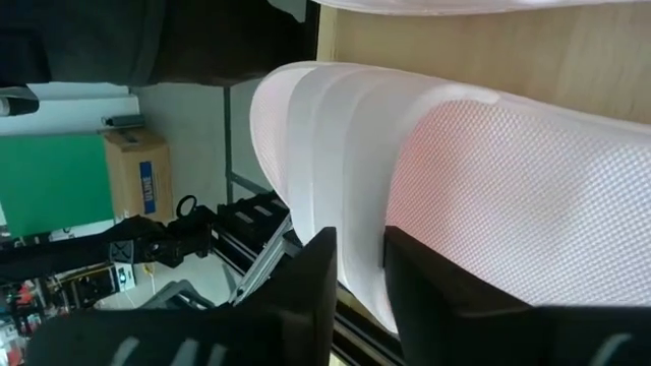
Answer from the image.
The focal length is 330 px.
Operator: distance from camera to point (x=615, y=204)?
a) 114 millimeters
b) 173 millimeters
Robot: a
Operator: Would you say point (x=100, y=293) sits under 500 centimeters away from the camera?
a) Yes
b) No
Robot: a
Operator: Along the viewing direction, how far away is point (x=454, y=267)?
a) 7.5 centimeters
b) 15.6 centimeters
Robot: a
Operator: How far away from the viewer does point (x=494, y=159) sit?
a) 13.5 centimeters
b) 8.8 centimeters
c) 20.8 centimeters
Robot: a
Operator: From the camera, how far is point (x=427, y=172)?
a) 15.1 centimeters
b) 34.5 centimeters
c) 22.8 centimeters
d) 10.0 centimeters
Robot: a
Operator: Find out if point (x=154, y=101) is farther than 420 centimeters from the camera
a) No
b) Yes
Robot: a
